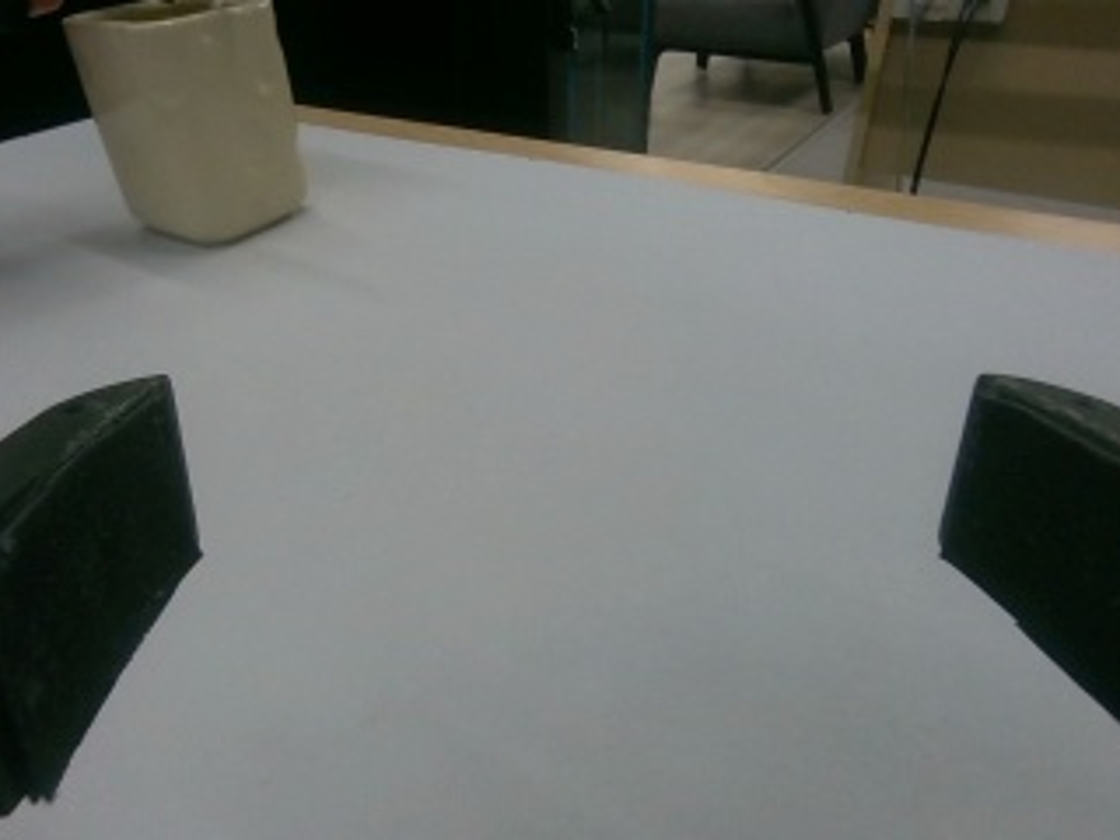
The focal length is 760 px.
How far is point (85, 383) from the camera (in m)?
0.30
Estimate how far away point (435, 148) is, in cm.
53.2
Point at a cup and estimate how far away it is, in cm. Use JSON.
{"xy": [183, 68], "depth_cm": 35.1}
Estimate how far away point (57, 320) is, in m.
0.34
